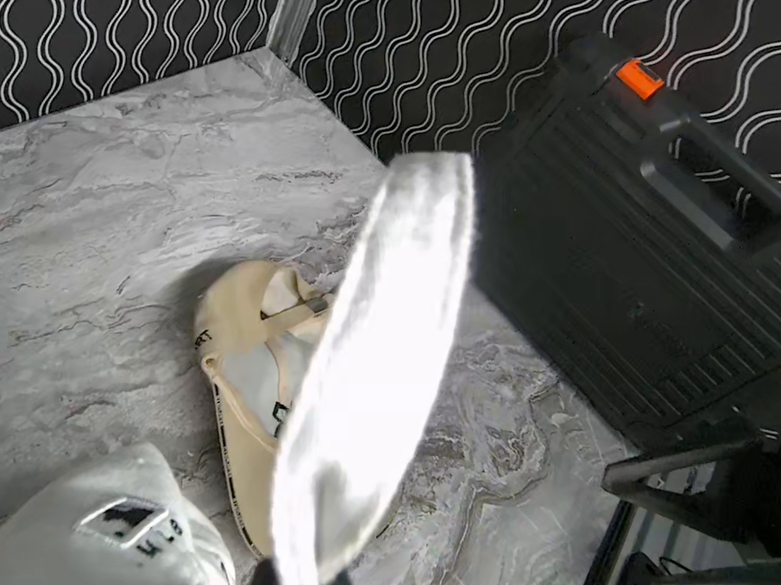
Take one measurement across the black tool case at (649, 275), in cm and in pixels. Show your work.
True span ≈ 27.4 cm
Edge pixels: (562, 372), (751, 163)
Span in pixels = √((751 - 562)² + (372 - 163)²) = 282 px
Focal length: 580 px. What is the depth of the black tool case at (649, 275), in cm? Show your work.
Distance from the camera = focal length × true span / span in pixels = 580 × 27.4 / 282 = 56.4 cm
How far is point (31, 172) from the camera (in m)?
0.588
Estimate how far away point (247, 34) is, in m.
0.844
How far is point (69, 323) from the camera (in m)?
0.514
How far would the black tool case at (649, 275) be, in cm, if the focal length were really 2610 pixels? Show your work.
Distance from the camera = focal length × true span / span in pixels = 2610 × 27.4 / 282 = 253.6 cm
